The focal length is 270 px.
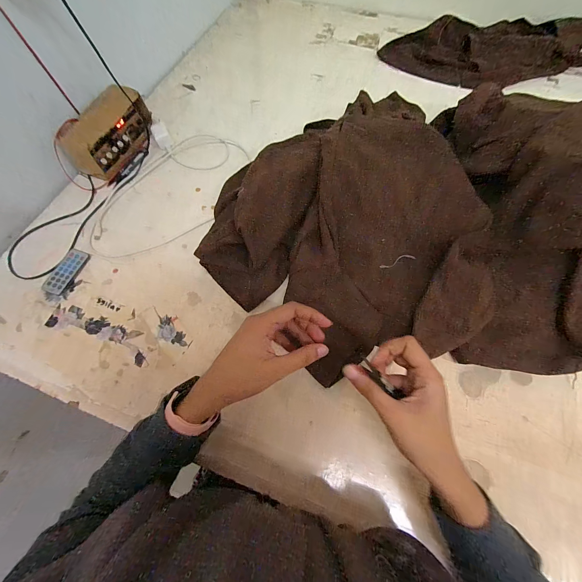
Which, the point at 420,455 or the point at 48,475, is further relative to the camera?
the point at 48,475

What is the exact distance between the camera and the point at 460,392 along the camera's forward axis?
0.385 meters

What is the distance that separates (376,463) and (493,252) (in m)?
0.356

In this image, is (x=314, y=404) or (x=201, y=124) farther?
(x=201, y=124)

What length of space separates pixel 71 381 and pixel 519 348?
0.661 m

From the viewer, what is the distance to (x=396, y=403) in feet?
0.816

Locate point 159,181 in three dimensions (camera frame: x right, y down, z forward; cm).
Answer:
(-26.9, -22.5, 54.8)

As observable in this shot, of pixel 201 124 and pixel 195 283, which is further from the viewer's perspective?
pixel 201 124

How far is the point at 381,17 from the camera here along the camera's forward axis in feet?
2.535

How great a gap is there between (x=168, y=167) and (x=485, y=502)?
2.301ft

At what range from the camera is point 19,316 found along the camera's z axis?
1.440 ft

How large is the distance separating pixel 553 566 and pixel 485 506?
19.8cm

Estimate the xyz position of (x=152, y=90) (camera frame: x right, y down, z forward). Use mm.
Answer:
(-331, -481, 640)

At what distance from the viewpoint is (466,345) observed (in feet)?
1.273

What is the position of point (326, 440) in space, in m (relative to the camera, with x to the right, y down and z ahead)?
(0.049, 0.205, 0.367)

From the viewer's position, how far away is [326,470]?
0.354m

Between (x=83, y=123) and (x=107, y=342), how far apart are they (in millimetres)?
413

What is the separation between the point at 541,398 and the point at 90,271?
737mm

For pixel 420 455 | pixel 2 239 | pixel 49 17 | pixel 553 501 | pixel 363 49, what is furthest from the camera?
pixel 363 49

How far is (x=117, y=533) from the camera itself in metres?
0.244

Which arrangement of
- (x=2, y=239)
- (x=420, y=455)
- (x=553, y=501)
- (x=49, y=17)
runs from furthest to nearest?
(x=2, y=239)
(x=49, y=17)
(x=553, y=501)
(x=420, y=455)

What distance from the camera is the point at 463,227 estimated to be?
419 mm

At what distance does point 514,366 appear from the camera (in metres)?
0.387
